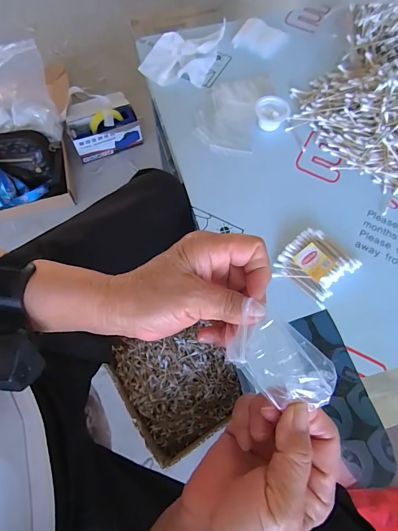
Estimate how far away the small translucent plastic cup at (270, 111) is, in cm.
54.2
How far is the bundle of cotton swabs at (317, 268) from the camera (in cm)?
44.6
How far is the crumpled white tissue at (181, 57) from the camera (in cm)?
58.8
